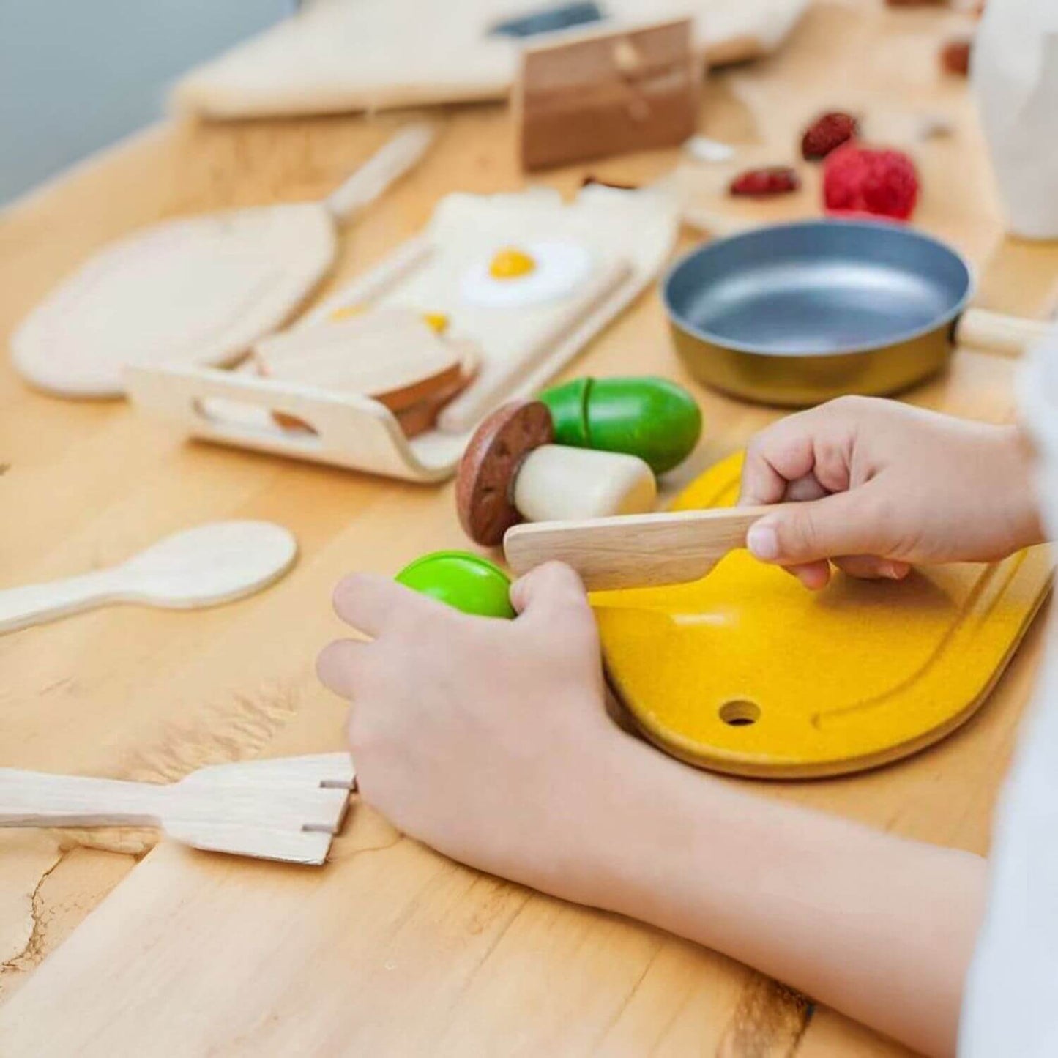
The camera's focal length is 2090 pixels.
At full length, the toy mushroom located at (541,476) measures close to 5.7 centimeters.
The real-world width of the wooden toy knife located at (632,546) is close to 2.0 centimeters.
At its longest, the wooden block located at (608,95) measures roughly 7.9 centimeters.
